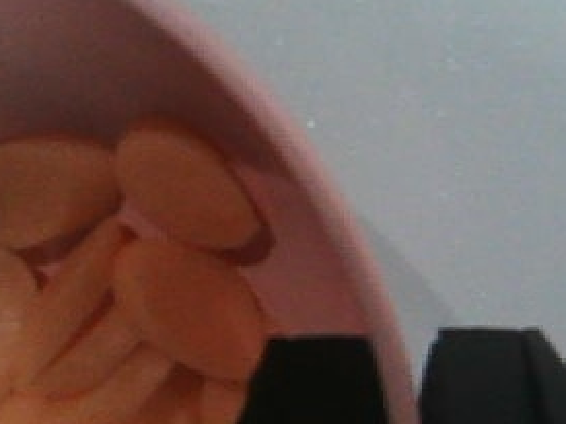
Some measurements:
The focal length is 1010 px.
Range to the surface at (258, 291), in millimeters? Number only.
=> 154
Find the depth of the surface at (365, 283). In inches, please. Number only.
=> 5.6
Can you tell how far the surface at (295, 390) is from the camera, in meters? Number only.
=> 0.103
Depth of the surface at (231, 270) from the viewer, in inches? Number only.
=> 6.1
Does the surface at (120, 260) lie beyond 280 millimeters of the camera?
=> No
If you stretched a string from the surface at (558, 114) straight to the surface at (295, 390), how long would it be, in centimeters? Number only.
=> 7.4
